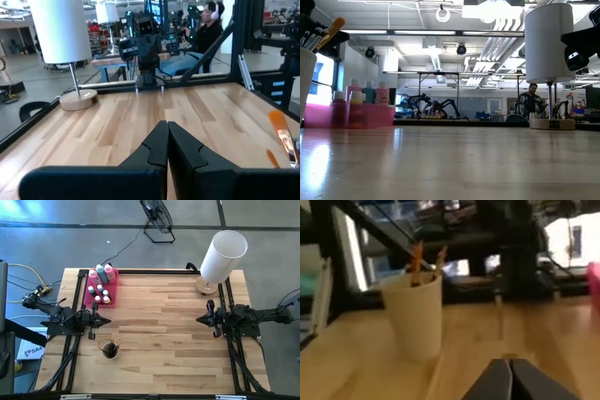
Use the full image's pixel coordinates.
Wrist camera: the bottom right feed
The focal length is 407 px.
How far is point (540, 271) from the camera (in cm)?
77.2
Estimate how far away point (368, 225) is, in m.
0.737
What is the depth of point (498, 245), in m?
0.749
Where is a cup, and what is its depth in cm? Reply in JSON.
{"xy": [415, 314], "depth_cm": 52.8}
